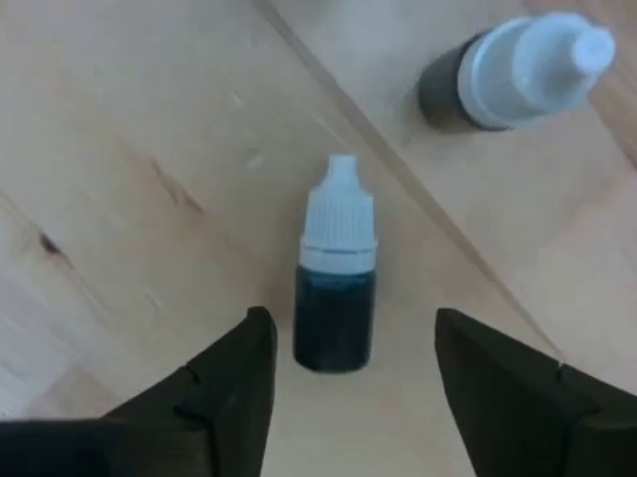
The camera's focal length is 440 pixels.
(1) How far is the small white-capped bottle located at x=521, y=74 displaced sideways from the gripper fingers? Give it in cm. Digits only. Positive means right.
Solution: 2.1
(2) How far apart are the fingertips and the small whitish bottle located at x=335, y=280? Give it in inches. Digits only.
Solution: 0.8
